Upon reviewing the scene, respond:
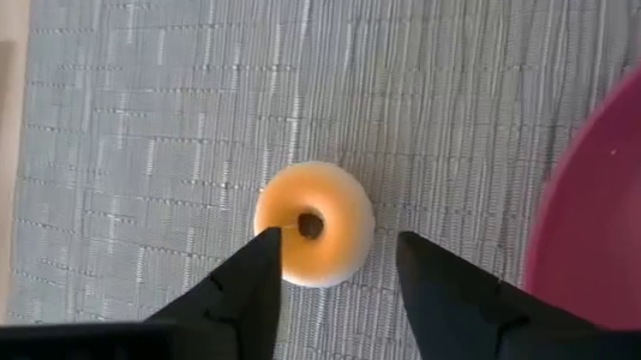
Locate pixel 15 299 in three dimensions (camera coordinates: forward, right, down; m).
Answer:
(0.263, -0.214, 0.084)

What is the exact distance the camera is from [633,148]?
6.29 inches

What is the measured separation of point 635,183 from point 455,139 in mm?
72

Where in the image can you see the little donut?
[315,223]

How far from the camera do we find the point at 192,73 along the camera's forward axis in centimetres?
22.8

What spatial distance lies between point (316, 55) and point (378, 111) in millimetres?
46

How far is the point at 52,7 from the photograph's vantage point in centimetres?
26.7

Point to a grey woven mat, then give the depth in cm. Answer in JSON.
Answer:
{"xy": [281, 67], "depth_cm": 21.2}

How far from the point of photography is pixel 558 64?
0.173 m

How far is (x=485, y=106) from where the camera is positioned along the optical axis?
181mm

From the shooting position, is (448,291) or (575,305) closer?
(448,291)

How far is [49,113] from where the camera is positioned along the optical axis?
0.861 ft

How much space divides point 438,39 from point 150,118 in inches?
6.76

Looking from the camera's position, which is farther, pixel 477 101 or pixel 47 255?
pixel 47 255

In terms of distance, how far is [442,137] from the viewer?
18.6 centimetres

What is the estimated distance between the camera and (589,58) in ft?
0.557

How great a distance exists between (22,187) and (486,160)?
0.982 ft

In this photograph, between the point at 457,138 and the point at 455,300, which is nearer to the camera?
the point at 455,300

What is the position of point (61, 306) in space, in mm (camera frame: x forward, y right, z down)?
(253, -173, 85)
